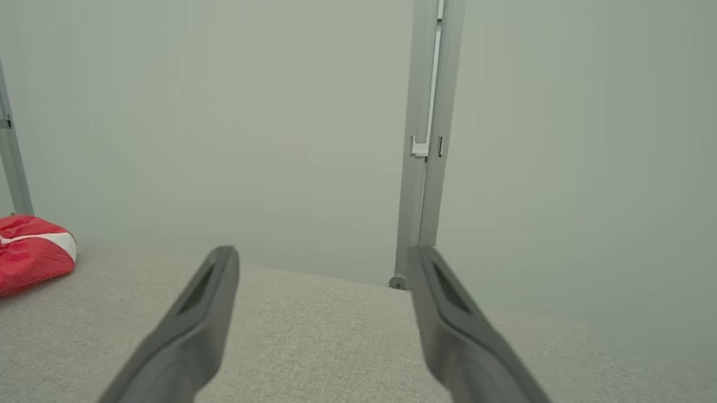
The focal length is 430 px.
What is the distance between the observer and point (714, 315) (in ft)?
2.338

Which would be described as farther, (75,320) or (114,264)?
(114,264)

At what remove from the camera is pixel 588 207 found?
2.362ft

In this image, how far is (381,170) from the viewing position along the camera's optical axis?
2.555ft

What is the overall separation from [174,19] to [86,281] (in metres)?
0.555

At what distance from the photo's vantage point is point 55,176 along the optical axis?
989 millimetres

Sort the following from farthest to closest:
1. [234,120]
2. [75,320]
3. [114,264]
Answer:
[234,120]
[114,264]
[75,320]

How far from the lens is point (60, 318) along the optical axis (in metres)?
0.394

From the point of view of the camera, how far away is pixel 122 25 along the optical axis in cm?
83.2

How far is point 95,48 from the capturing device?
86.1 cm

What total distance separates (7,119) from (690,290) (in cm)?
146.2

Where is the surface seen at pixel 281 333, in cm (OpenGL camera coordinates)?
(-7.2, -12.5, -39.3)

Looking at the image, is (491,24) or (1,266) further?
(491,24)

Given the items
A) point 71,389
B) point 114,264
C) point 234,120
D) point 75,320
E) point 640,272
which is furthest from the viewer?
point 234,120

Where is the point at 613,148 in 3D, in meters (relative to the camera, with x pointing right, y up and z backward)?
(0.379, 0.078, -0.690)

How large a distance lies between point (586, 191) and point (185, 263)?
61.5cm

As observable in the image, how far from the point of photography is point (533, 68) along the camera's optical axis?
2.262 feet

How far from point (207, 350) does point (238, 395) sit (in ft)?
0.876

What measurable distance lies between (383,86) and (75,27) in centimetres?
67.7

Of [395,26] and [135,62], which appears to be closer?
[395,26]

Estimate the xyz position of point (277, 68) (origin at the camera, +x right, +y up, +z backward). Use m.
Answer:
(-0.147, 0.241, -0.776)

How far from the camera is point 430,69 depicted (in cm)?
72.1

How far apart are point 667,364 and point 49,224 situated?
69.2cm
